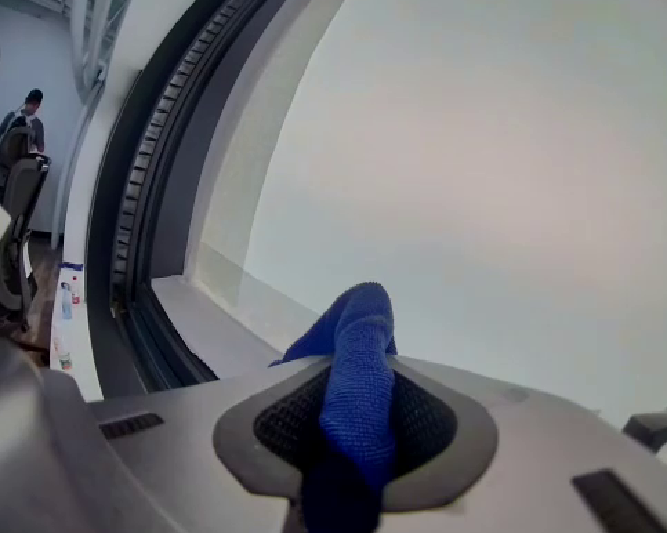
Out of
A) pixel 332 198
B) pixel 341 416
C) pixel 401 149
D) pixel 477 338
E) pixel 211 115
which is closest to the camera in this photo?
pixel 341 416

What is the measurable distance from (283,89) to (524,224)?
0.235 metres

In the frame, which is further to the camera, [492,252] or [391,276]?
[391,276]

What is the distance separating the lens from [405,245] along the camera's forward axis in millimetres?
114

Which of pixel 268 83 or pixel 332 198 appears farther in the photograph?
pixel 268 83

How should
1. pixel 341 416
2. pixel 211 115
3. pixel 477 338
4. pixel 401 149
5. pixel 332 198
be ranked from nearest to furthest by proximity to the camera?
pixel 341 416 < pixel 477 338 < pixel 401 149 < pixel 332 198 < pixel 211 115

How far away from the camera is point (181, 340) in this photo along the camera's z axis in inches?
5.30

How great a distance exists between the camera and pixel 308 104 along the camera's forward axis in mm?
153

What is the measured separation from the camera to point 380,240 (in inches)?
4.78

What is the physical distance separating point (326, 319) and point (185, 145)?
0.702 feet

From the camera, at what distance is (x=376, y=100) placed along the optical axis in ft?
0.404

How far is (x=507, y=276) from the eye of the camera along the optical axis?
0.086 metres

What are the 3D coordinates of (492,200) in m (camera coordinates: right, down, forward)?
(0.084, -0.035, 0.090)

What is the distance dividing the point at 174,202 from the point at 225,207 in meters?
0.055

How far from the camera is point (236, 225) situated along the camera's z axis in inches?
7.38

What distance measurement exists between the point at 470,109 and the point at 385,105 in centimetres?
5.7

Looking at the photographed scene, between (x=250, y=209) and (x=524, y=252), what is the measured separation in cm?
20.3

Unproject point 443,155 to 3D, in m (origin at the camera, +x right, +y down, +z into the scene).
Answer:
(0.064, -0.065, 0.102)

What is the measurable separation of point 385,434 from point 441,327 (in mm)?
61

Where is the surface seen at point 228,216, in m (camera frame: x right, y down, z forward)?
(-0.104, -0.049, 0.195)

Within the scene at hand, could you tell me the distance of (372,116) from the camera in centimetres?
12.5

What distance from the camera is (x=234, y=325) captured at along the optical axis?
0.176 meters

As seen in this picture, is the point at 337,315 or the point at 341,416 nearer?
the point at 341,416
